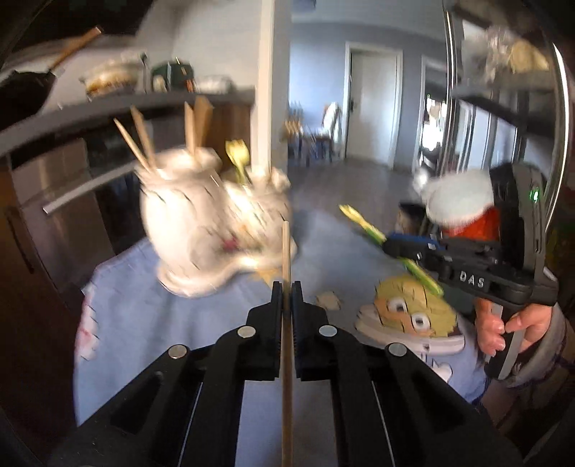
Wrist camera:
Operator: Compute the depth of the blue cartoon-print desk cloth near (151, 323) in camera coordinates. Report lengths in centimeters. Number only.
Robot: 19.6
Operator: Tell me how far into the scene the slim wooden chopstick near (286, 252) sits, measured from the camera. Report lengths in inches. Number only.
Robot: 6.1
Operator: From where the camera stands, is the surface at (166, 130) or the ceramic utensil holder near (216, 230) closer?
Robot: ceramic utensil holder near (216, 230)
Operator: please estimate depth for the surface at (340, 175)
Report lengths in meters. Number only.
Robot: 2.641
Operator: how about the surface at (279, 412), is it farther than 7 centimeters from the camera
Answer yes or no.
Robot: Yes
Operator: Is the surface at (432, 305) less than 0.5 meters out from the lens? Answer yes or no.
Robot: Yes
